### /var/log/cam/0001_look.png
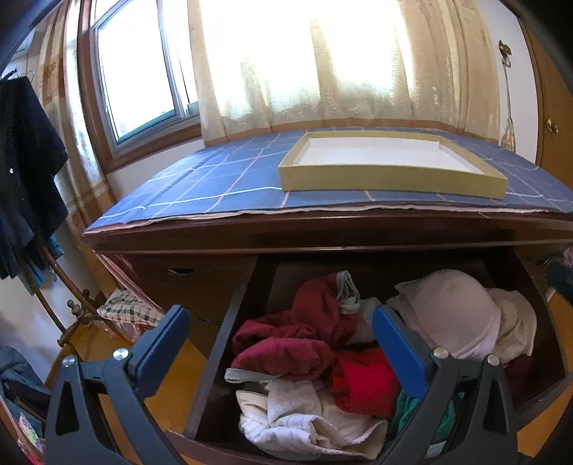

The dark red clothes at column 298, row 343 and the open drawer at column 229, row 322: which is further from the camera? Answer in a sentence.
Comparing how far the dark red clothes at column 298, row 343 and the open drawer at column 229, row 322 are from the camera, the farther is the open drawer.
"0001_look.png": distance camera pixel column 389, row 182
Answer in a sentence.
The camera is separated from pixel column 389, row 182 by 210 mm.
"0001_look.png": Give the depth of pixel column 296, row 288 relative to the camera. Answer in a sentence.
Judging by eye, pixel column 296, row 288 is 327 mm from the camera.
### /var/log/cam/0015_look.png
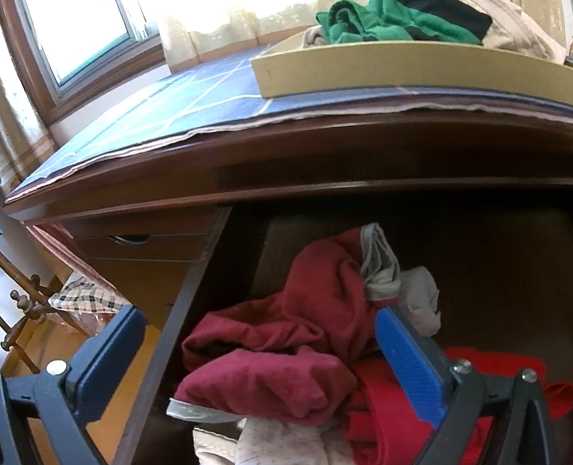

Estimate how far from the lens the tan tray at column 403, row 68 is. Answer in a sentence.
The estimated depth of the tan tray at column 403, row 68 from the camera is 144 mm.
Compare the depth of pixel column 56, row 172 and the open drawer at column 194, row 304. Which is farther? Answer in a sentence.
Depth comparison of pixel column 56, row 172 and the open drawer at column 194, row 304: the farther is pixel column 56, row 172.
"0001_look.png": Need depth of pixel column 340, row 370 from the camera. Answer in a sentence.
The range from the camera to pixel column 340, row 370 is 170 mm.
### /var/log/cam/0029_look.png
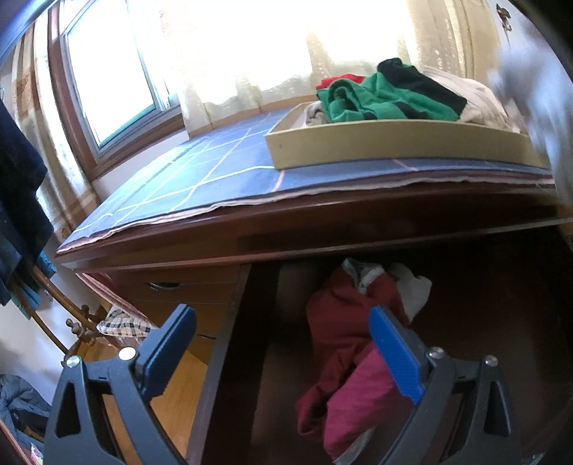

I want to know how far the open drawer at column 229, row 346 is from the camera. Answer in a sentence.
From the lens, the open drawer at column 229, row 346 is about 143 mm away.
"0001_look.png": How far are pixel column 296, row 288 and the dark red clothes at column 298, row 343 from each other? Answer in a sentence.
In the real scene, pixel column 296, row 288 and the dark red clothes at column 298, row 343 are separated by 175 mm, point to point.
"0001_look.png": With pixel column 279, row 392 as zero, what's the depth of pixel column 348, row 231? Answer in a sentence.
The depth gap between pixel column 279, row 392 and the farther pixel column 348, row 231 is 58 mm.
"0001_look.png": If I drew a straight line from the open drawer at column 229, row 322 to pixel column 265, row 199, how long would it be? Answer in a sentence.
The direct distance between the open drawer at column 229, row 322 and pixel column 265, row 199 works out to 136 mm.
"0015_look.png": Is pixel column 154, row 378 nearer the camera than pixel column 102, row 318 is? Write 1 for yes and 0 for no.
1
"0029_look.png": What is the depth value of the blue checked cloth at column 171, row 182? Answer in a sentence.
The range from the camera to the blue checked cloth at column 171, row 182 is 256 mm.
